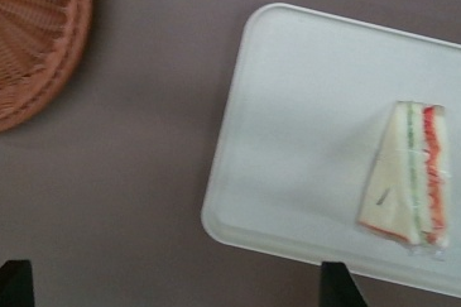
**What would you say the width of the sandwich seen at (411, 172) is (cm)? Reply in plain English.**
The sandwich seen at (411, 172) has a width of 7.6 cm.

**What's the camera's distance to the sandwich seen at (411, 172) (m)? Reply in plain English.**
The range from the camera to the sandwich seen at (411, 172) is 0.489 m.

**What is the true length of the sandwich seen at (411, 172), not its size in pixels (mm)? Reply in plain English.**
The overall length of the sandwich seen at (411, 172) works out to 142 mm.

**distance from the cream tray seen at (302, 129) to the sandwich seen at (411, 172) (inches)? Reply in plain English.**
The vector from the cream tray seen at (302, 129) to the sandwich seen at (411, 172) has a length of 4.6 in.

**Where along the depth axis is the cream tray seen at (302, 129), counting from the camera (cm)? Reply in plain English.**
From where the picture was taken, the cream tray seen at (302, 129) is about 51.3 cm away.

